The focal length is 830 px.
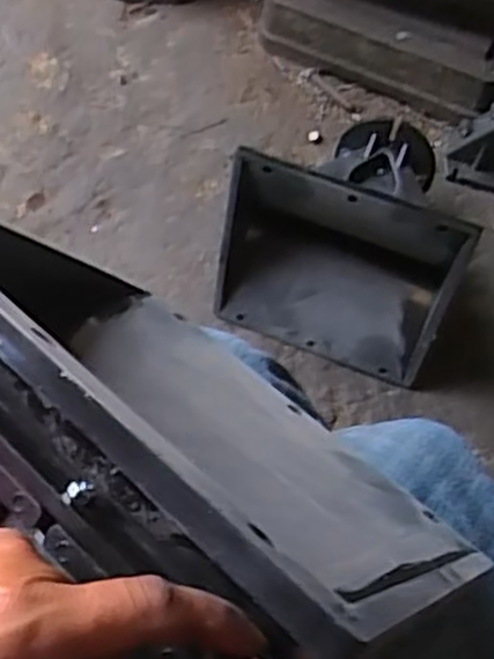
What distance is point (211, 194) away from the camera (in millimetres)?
1042

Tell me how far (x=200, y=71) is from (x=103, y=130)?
0.169 m

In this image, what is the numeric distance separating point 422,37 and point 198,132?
30.7 centimetres

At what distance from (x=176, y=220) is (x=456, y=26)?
1.430 feet

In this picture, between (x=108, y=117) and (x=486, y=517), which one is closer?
(x=486, y=517)

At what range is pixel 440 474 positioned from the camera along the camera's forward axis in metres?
0.422

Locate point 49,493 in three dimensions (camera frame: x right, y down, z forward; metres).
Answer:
(-0.072, 0.059, 0.298)

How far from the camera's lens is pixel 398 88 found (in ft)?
3.661

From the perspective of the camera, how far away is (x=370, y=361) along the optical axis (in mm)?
920

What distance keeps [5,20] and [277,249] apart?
1.817 feet

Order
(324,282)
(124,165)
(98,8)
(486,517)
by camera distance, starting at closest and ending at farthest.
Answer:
(486,517) < (324,282) < (124,165) < (98,8)

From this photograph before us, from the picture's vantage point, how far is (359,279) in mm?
896

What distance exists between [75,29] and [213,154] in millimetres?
288

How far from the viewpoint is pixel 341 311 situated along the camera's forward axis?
91.0 cm

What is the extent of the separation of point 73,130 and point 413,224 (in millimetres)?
512

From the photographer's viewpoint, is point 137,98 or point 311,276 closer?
point 311,276

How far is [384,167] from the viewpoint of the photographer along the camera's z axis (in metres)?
0.974

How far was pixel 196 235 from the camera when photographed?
101.8 cm

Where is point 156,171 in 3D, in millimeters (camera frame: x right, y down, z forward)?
(-114, -197, 1064)

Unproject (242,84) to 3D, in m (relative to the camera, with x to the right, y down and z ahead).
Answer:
(-0.007, -0.326, 1.142)

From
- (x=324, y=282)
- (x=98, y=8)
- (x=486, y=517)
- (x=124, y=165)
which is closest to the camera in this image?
(x=486, y=517)

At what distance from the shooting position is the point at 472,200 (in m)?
1.057
